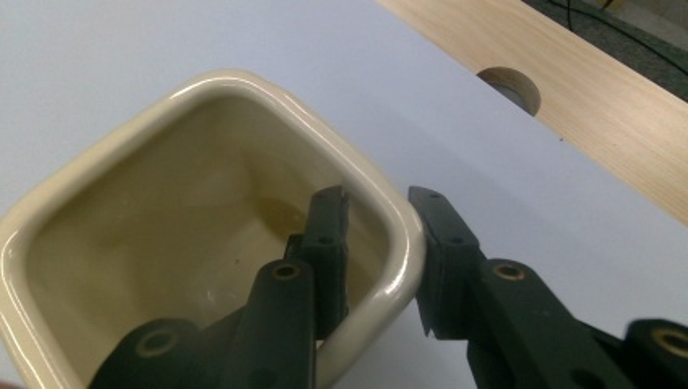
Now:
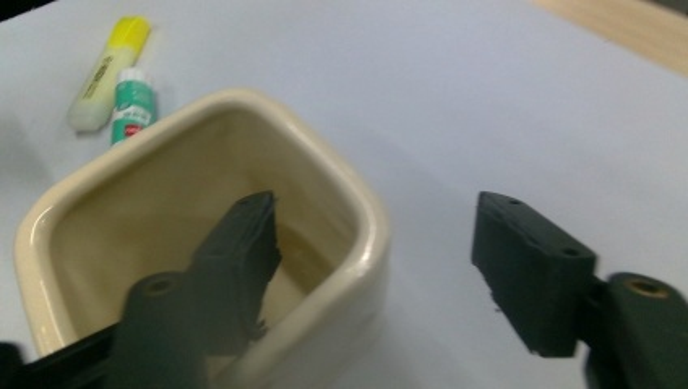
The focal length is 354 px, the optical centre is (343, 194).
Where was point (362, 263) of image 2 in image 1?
moved
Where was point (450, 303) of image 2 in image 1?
hidden
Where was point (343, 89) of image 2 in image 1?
[58, 23]
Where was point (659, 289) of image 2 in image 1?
on the gripper
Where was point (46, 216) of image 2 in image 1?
moved
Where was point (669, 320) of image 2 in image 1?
on the gripper
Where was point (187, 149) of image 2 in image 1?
moved
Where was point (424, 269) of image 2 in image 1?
hidden
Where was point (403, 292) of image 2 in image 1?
hidden
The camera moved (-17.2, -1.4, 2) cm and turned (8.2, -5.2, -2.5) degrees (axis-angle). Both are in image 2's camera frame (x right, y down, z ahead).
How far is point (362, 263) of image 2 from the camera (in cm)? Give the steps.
In image 1: it moved, so can't triangulate
Depth ≈ 8.1 cm
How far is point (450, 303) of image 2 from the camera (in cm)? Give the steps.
In image 1: hidden, so can't triangulate
Depth ≈ 17.7 cm
